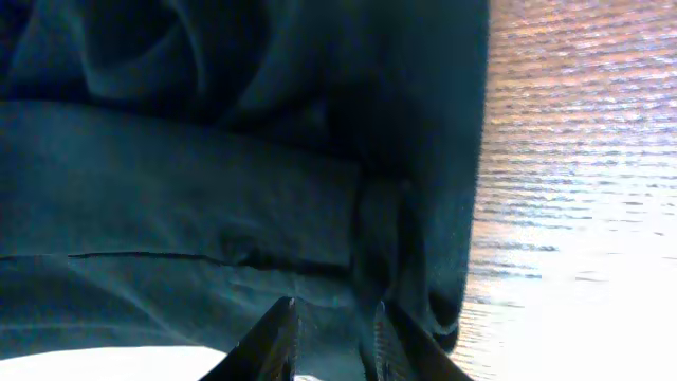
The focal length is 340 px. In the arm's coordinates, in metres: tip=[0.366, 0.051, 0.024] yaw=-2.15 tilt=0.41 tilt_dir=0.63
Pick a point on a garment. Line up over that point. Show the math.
Garment: at (229, 130)
Going straight down, the gripper lands at: (355, 284)
Gap right in the image ≈ -0.047 m
Gap up in the image ≈ 0.047 m
Image right, in the arm's axes = (cos(yaw), sin(yaw)) = (cos(-2.15), sin(-2.15)) = (-0.547, -0.837)
Image up, in the arm's axes = (-sin(yaw), cos(yaw)) = (0.837, -0.547)
Move = gap right · image right + gap up · image up = -0.047 · (-0.547, -0.837) + 0.047 · (0.837, -0.547) = (0.065, 0.014) m
Goal = tip + move = (0.366, 0.051) + (0.065, 0.014) = (0.431, 0.065) m
Distance to move = √(0.065² + 0.014²) = 0.066 m
Already lined up (within 0.02 m)? 0.066 ≥ 0.02, so no
